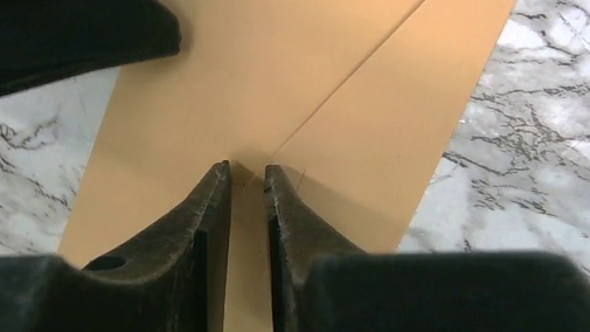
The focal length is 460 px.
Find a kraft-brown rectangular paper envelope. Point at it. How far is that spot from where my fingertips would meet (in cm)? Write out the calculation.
Where the fingertips would meet: pixel (247, 176), depth ~ 14.9 cm
Kraft-brown rectangular paper envelope: pixel (340, 28), depth ~ 14.5 cm
Ahead = object depth - fingertip depth = 14.5 - 14.9 = -0.4 cm
Right of the fingertips ~ 3.0 cm
Down from the fingertips ~ -4.7 cm
Distance = sqrt(ahead**2 + right**2 + down**2) = sqrt((-0.4)**2 + 3.0**2 + (-4.7)**2) = 5.6 cm
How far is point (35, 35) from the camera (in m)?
0.117
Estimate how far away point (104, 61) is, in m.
0.131
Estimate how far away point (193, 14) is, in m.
0.153
